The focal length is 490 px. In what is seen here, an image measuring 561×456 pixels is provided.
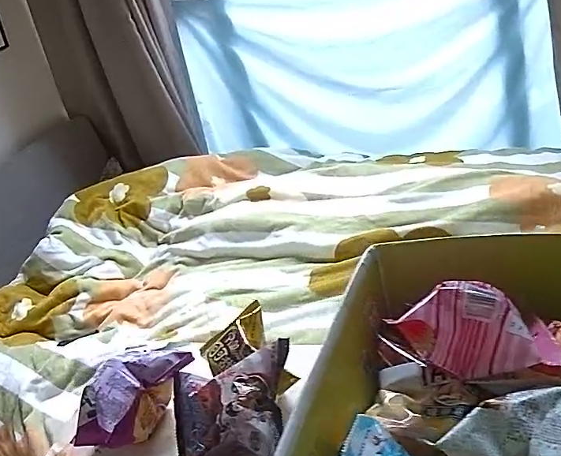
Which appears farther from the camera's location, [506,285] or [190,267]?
[190,267]

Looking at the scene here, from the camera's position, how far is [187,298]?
1028mm

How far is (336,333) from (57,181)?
4.884 ft

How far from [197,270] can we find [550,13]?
1.10m

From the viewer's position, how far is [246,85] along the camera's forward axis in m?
1.68

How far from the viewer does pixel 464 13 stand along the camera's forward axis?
1295 mm

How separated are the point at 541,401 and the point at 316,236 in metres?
0.80

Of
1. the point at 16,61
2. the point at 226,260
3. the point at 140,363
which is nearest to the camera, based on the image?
the point at 140,363

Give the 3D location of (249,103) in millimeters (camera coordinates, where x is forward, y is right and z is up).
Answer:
(1707, -121, 451)

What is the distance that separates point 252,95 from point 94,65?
1.953 ft

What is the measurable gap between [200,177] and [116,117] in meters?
0.54

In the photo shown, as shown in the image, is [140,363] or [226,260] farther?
[226,260]

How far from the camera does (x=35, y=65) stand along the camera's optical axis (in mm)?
1633

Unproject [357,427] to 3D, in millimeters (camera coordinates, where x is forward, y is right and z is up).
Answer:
(282, 47, -125)

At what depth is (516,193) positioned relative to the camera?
2.975 ft

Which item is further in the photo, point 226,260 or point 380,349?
point 226,260

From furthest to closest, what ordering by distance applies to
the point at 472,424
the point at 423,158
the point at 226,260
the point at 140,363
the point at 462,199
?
the point at 423,158 → the point at 226,260 → the point at 462,199 → the point at 140,363 → the point at 472,424

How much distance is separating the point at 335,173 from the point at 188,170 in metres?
0.47

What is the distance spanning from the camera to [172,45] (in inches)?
61.74

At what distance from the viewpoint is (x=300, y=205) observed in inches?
45.54

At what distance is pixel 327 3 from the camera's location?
143.7 centimetres

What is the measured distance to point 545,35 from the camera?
1.22m

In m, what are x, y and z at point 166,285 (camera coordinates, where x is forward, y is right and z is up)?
(1.118, -0.271, -0.124)
